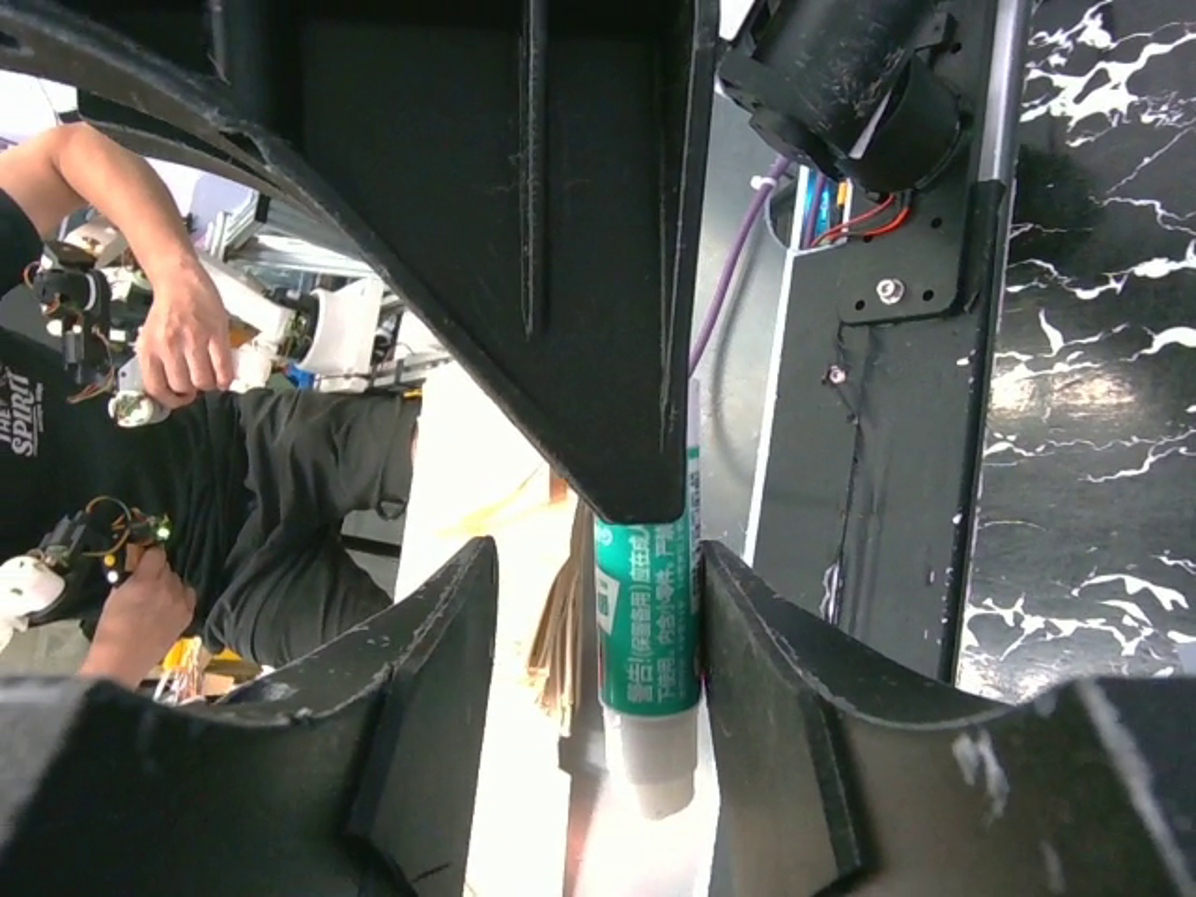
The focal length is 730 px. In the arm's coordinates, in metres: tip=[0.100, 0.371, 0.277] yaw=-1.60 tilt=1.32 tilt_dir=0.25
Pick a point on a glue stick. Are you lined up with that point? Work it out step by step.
Glue stick: at (645, 565)
Where the gripper would land if it went straight down: (1054, 626)
Gap right in the image ≈ 0.023 m (as if seen from straight overhead; perspective puts the point's pixel left of the landing spot)
Gap up in the image ≈ -0.007 m (as if seen from straight overhead; perspective puts the point's pixel above the landing spot)
Image right, in the arm's axes = (cos(yaw), sin(yaw)) = (cos(-1.60), sin(-1.60)) = (-0.029, -1.000)
Image up, in the arm's axes = (-sin(yaw), cos(yaw)) = (1.000, -0.029)
Move = gap right · image right + gap up · image up = 0.023 · (-0.029, -1.000) + (-0.007) · (1.000, -0.029) = (-0.008, -0.023) m
New position = tip + move = (0.100, 0.371) + (-0.008, -0.023) = (0.092, 0.348) m
Distance to move = √((-0.008)² + (-0.023)²) = 0.024 m
Lined up (within 0.02 m)? 0.024 ≥ 0.02, so no
